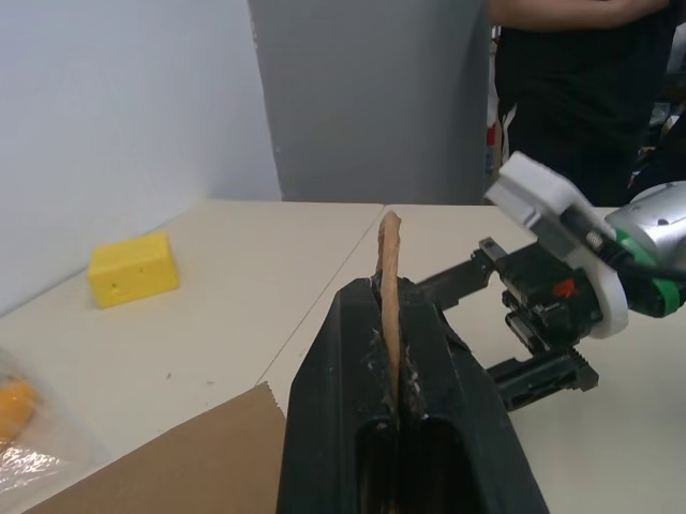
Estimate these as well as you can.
What depth would a depth sensor at the camera report for the spot at pixel <56, 383>?
Answer: Depth: 411 mm.
Tell me the distance from the camera to the person near <579, 63>.
Answer: I'd say 868 mm.
how far away is the spot at pixel <580, 65> from the camera in this shot
Answer: It's roughly 869 mm from the lens.
Between the person near <579, 63> and the spot at pixel <606, 33>, how far is it?
Answer: Somewhere around 72 mm.
For this image, determine the depth of the spot at pixel <606, 33>.
Answer: It's 849 mm away.
Compute the depth of the spot at pixel <247, 164> in camera coordinates.
Answer: Estimated at 956 mm.
Please tell me the depth of the spot at pixel <582, 365> as seen from the camera.
Answer: That's 200 mm.
Please identify which of the spot at pixel <579, 101> and the spot at pixel <184, 366> is nearest the camera.
Answer: The spot at pixel <184, 366> sits closer.
